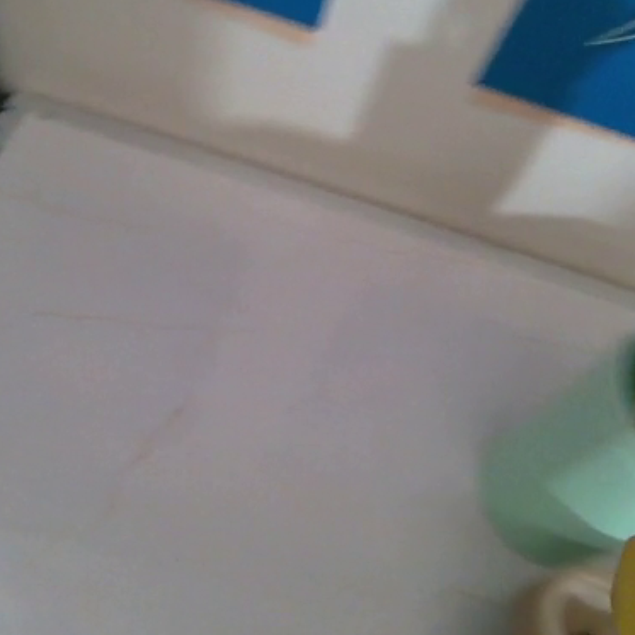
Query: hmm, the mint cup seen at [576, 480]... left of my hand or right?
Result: right
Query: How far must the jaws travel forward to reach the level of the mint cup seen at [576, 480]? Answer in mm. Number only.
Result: 238
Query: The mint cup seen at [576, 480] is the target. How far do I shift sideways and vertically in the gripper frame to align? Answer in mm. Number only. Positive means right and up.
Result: 173, -173
